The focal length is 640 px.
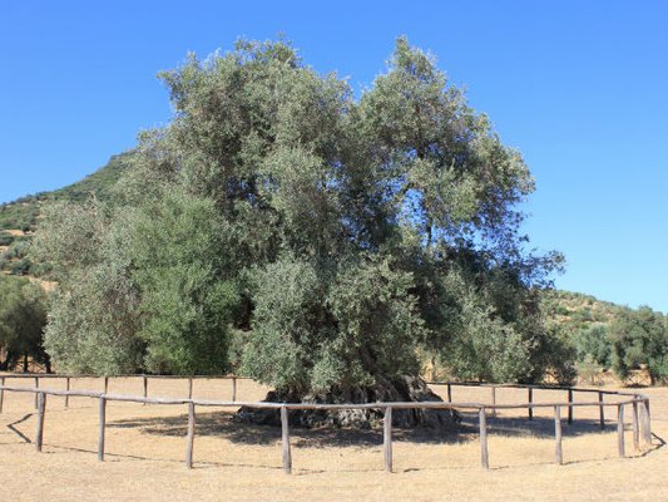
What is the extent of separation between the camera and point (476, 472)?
1314 centimetres

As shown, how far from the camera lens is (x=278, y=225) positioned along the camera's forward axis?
1771cm

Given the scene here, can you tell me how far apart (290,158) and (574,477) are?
935cm

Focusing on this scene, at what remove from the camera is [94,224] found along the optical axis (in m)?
20.9

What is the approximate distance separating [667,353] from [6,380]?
4333cm

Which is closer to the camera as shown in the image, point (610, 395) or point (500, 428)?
point (500, 428)

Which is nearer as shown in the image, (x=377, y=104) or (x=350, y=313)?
(x=350, y=313)

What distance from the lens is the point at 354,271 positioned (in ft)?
52.2

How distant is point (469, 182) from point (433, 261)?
8.05 ft

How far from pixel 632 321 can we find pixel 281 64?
1501 inches

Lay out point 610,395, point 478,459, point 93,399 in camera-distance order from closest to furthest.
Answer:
point 478,459
point 93,399
point 610,395

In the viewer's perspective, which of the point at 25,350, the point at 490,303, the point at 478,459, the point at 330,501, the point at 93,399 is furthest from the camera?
the point at 25,350

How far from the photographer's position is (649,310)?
4755cm

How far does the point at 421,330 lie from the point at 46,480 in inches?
373

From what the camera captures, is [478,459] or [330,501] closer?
[330,501]

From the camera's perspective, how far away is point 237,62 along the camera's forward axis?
62.1 feet

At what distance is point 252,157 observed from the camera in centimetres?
1740

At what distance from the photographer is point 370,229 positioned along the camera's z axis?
1797 cm

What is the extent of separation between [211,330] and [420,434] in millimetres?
7462

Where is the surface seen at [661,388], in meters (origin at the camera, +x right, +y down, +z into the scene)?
(21.55, 9.04, 41.98)

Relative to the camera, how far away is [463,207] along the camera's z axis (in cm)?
1730

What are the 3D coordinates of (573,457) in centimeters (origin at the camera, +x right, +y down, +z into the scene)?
(578, 498, 1538)

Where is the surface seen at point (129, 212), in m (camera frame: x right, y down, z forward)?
(-6.15, -1.15, 19.09)
